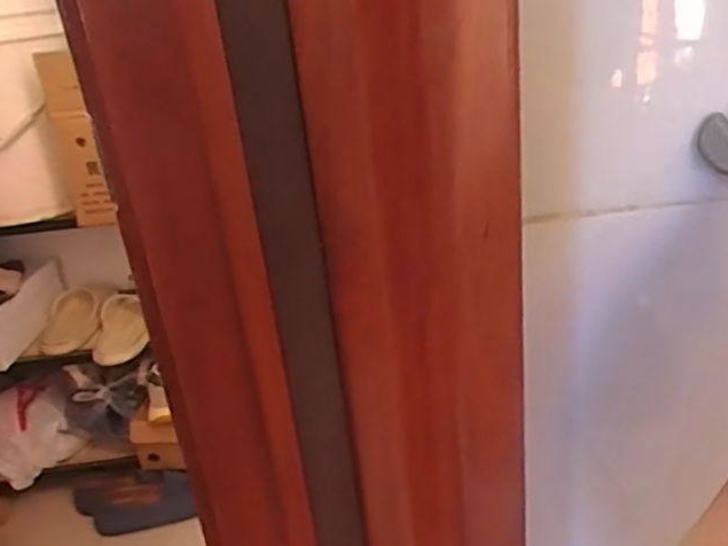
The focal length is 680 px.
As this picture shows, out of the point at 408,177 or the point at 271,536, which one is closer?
the point at 408,177

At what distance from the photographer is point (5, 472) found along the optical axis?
4.634ft

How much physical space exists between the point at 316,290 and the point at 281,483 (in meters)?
0.06

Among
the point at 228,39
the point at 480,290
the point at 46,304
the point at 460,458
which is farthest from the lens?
the point at 46,304

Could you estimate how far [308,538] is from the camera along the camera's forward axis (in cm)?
20.1

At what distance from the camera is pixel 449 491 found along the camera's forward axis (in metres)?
0.19

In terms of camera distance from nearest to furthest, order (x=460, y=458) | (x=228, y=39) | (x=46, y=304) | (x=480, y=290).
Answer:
(x=228, y=39)
(x=480, y=290)
(x=460, y=458)
(x=46, y=304)

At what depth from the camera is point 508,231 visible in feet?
0.51

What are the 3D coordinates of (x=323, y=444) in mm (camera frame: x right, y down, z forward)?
(-11, 47, 185)

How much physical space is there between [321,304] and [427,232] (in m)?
0.03

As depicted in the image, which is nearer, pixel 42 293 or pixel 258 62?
pixel 258 62

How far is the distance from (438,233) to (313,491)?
0.280 feet

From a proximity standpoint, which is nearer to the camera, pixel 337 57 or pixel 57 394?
pixel 337 57

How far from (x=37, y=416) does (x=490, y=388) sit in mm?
1469

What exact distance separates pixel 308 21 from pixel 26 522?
154.8 centimetres

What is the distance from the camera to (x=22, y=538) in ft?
4.58

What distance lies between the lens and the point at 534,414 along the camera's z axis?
203 millimetres

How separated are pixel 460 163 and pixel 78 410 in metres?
1.52

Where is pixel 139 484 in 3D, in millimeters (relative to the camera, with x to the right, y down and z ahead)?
(-479, 451, 1468)

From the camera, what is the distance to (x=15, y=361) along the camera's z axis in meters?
1.36

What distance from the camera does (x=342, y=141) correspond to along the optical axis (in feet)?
0.50

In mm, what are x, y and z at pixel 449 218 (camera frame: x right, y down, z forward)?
(20, -12, 154)

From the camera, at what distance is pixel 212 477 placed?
201 millimetres
